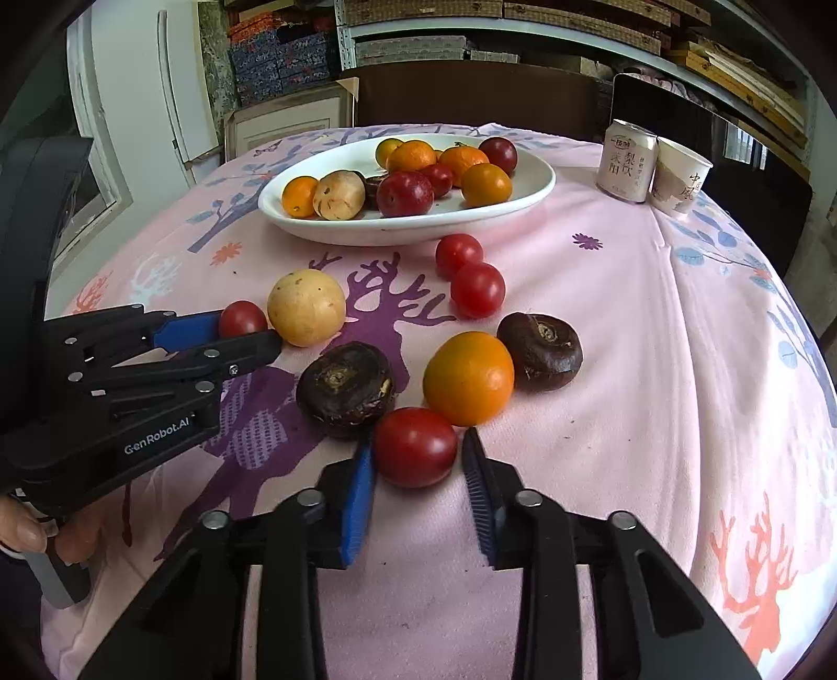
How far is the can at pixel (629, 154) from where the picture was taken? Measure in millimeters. roughly 235 mm
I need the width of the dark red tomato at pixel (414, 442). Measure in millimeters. roughly 29 mm
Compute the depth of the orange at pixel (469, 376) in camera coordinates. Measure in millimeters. roughly 111 mm
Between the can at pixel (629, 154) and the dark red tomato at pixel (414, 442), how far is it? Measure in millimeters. roughly 352 mm
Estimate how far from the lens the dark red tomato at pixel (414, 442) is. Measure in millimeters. roughly 103 mm
